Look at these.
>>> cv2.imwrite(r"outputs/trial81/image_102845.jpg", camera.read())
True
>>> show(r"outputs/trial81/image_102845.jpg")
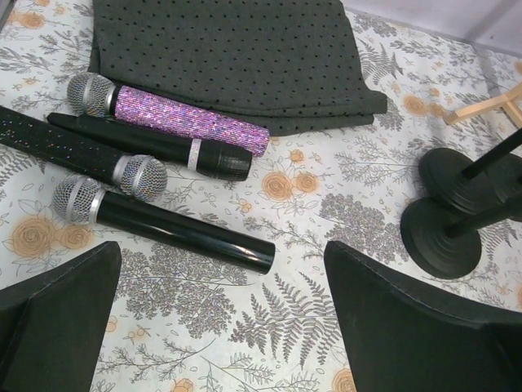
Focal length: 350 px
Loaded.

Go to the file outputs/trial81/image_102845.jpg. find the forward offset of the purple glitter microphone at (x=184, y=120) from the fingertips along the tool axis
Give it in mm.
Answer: 250 mm
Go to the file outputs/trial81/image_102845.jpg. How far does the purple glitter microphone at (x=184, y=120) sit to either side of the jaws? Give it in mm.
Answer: left: 51 mm
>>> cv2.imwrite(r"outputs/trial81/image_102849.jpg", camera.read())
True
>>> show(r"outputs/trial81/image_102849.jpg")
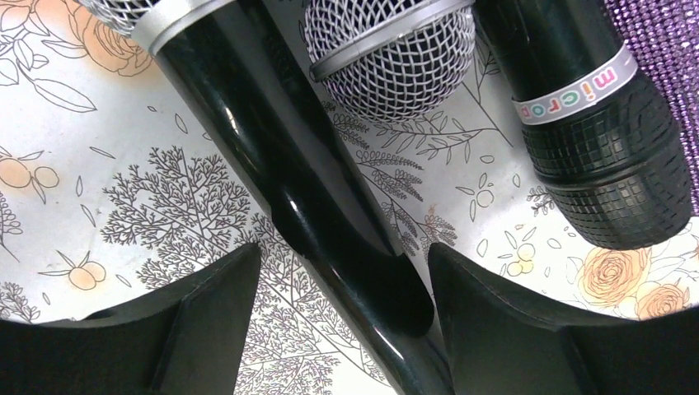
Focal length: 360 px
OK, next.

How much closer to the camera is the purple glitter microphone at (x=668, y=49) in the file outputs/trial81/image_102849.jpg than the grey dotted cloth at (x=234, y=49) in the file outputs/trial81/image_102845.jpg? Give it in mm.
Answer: 384 mm
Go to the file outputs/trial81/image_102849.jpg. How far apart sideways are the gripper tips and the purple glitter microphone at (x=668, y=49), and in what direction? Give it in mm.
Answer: right: 106 mm
